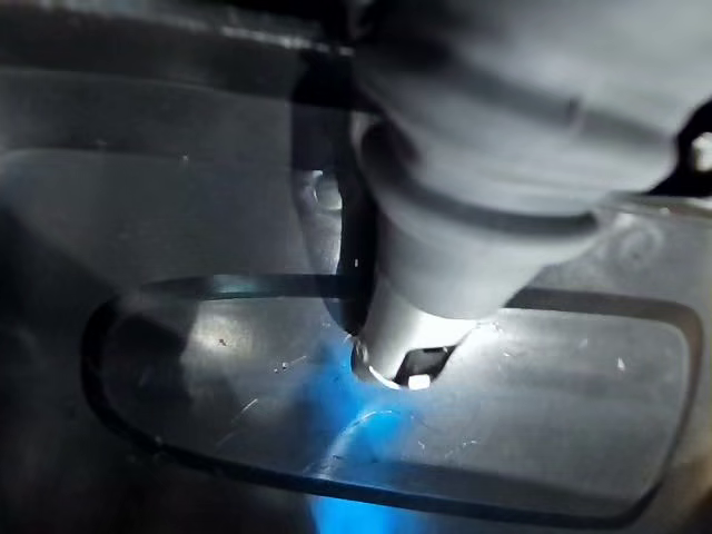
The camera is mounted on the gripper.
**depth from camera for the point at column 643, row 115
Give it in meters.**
0.063

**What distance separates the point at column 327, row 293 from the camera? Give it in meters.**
0.121

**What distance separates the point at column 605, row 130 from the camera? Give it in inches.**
2.5

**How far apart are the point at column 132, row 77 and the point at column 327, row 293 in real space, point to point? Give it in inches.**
3.4

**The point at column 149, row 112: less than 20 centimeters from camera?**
yes

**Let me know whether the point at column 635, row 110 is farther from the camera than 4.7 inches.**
no

